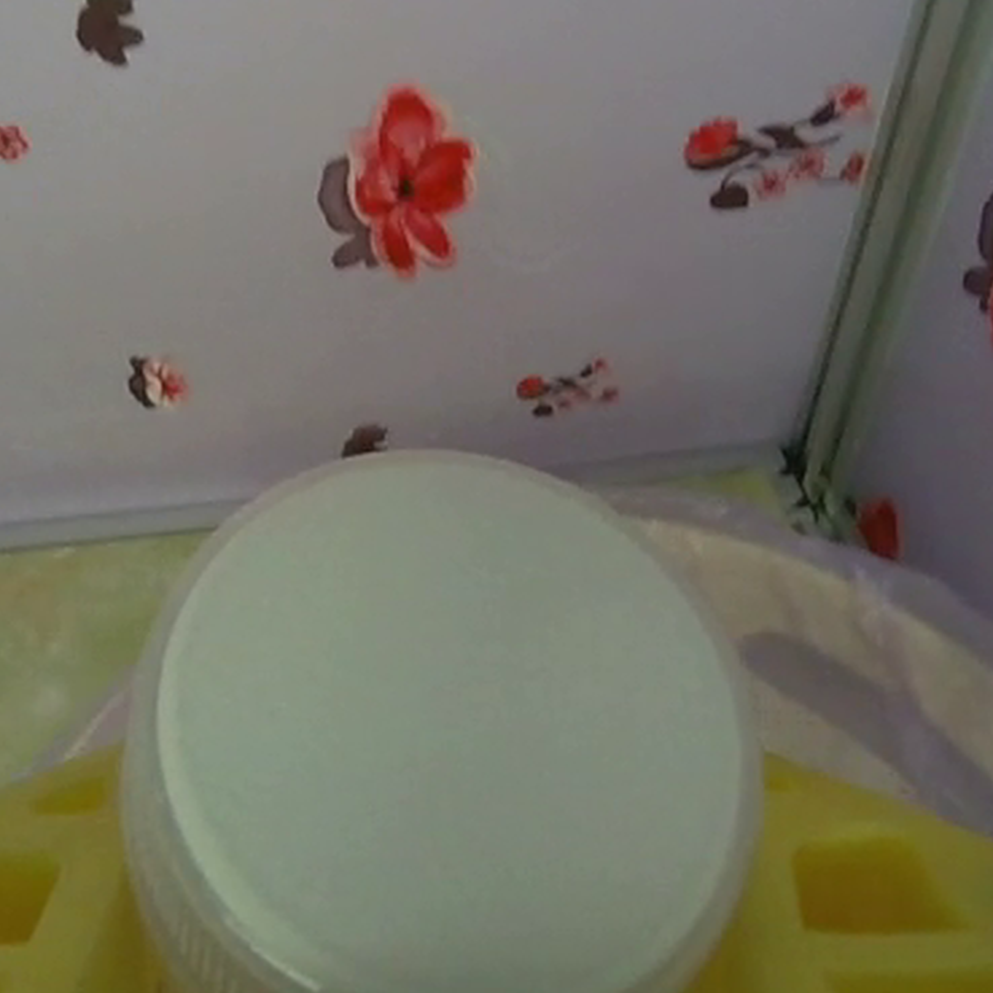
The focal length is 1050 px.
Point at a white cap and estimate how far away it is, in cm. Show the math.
Pixel: (445, 754)
Edges: (130, 741), (754, 741)
Size in the image = 754 − 130 = 624 px
Real size ≈ 3.9 cm
Distance from the camera = focal length × real size ÷ size in the image = 1050 × 3.9 ÷ 624 = 6.6 cm
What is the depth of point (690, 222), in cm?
61.5
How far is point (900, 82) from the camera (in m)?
0.562
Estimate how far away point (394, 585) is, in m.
0.072
